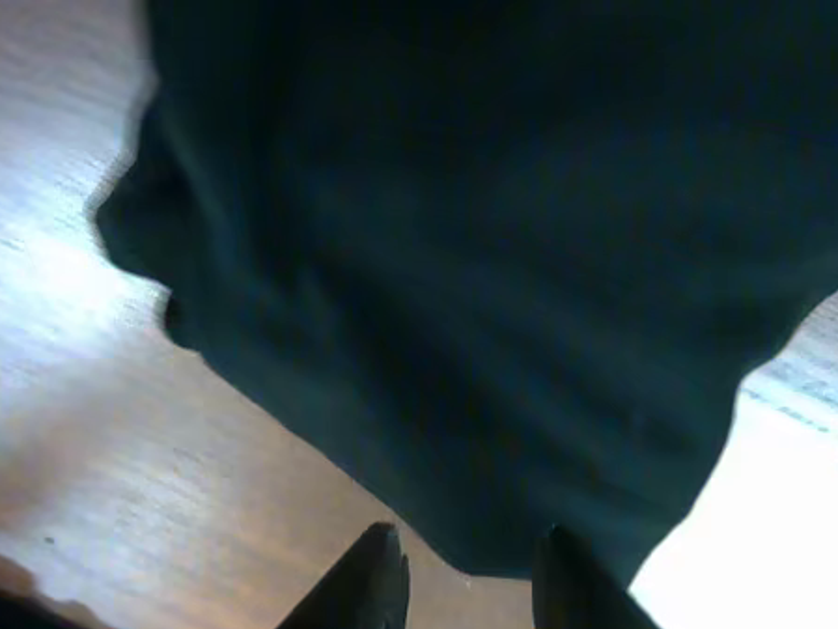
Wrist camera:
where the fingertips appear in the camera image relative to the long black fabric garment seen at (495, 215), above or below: below
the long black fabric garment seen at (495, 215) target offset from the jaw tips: right: 8 mm; up: 27 mm; forward: 113 mm
